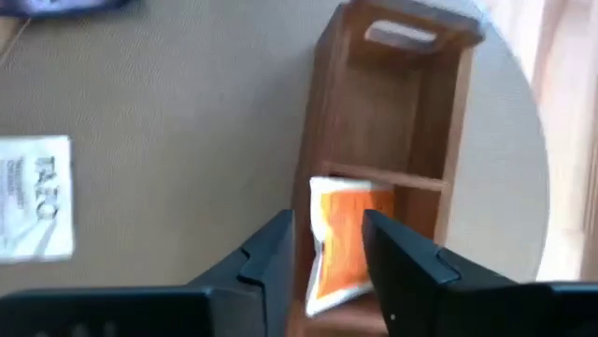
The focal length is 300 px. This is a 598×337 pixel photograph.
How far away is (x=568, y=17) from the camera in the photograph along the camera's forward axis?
0.768 feet

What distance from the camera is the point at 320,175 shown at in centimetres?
15.0

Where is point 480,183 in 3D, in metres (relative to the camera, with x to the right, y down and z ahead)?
(0.129, 0.010, 0.221)

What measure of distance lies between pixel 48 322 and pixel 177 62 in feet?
0.568

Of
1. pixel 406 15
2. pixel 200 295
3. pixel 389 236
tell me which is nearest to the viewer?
pixel 200 295

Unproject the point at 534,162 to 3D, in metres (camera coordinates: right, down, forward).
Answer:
(0.176, -0.006, 0.230)

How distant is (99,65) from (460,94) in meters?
0.204

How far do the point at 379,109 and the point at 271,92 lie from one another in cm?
7.1

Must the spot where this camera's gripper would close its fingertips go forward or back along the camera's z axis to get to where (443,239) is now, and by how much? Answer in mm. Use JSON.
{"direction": "forward", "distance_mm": 55}

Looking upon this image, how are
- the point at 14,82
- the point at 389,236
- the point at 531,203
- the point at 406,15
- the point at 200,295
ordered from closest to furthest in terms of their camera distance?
1. the point at 200,295
2. the point at 389,236
3. the point at 406,15
4. the point at 14,82
5. the point at 531,203

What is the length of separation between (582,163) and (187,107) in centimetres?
29.8

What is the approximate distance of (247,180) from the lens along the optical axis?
0.189 meters

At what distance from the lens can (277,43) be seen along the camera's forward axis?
0.628 feet

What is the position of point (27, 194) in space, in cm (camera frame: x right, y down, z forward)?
(-15.4, 1.4, 16.6)

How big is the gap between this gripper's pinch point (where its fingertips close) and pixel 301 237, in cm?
4.9

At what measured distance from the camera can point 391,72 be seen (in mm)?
197

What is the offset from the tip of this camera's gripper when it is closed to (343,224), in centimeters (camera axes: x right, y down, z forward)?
(0.8, 0.8, 4.1)

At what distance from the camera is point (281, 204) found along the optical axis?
193 mm

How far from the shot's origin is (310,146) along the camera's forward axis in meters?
0.167

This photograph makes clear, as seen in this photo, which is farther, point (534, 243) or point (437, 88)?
point (534, 243)

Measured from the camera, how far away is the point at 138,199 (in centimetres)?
17.7

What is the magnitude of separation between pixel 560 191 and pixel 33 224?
35.8cm

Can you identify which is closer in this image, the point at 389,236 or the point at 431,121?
the point at 389,236

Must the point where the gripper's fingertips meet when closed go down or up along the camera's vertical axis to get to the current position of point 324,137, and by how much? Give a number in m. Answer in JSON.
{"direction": "up", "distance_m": 0.035}

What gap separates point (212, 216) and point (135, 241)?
0.046 metres

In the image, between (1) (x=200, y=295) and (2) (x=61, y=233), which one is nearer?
(1) (x=200, y=295)

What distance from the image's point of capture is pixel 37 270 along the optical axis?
0.167 meters
